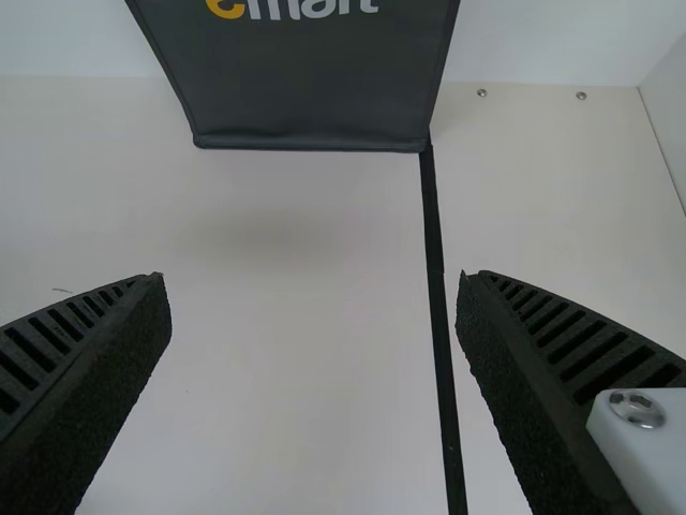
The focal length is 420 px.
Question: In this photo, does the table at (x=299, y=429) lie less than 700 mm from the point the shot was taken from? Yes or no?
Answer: Yes

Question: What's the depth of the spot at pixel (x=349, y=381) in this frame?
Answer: The z-distance from the camera to the spot at pixel (x=349, y=381) is 421 mm.

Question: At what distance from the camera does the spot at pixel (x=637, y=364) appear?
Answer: The spot at pixel (x=637, y=364) has a depth from the camera of 77 mm.

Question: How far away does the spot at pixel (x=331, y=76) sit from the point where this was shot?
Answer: The estimated depth of the spot at pixel (x=331, y=76) from the camera is 442 mm.

